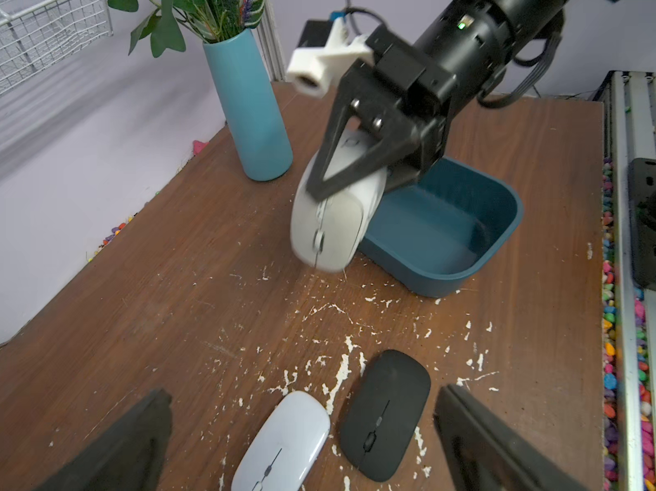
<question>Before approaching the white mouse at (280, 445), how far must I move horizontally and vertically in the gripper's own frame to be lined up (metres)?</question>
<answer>left 0.016 metres and down 0.191 metres</answer>
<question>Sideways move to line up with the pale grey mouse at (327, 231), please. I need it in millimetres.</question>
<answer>right 21 millimetres</answer>
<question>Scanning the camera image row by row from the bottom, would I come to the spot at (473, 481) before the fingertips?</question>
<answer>yes</answer>
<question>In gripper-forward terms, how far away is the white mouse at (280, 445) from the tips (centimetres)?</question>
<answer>9.2 centimetres</answer>
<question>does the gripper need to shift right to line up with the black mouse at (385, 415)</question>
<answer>yes</answer>
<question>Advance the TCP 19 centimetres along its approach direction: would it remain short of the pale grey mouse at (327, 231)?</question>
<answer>no</answer>
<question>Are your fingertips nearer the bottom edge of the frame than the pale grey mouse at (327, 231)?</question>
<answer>yes</answer>
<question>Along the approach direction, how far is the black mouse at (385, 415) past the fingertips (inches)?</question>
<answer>4.0 inches</answer>
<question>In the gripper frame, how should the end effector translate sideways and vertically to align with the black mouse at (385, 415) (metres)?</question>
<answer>right 0.083 metres and down 0.165 metres</answer>
